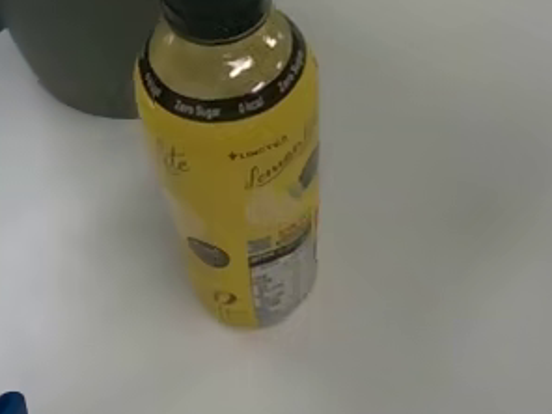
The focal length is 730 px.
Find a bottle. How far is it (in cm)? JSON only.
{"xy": [228, 107], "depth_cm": 22.6}
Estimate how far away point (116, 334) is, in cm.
36.3
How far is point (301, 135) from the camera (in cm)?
24.6
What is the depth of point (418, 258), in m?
0.381
